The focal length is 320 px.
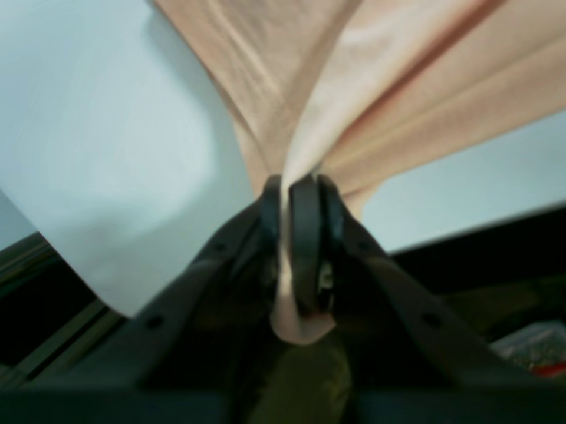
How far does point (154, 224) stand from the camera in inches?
10.10

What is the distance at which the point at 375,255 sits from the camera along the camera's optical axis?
0.08 meters

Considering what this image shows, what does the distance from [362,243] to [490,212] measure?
0.11 meters

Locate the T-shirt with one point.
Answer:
(384,88)

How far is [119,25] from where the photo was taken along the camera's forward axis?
0.19m

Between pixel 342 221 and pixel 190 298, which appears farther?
pixel 342 221

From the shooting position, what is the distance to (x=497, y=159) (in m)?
0.15

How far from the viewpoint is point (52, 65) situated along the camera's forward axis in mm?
211

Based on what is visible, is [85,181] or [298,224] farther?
[85,181]

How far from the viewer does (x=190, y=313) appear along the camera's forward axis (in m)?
0.06

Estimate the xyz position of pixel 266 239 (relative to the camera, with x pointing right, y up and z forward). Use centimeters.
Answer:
(-0.5, -0.8, 9.1)

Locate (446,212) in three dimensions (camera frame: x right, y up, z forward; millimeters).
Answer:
(88, -1, 169)

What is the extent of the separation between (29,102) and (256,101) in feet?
0.57

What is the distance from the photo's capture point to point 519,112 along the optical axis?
0.415 ft

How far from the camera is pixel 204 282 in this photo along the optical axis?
0.07 m

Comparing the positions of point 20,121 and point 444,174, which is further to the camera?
point 20,121

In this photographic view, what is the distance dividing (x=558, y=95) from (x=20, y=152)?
1.098 ft

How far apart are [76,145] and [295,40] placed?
17.9 centimetres
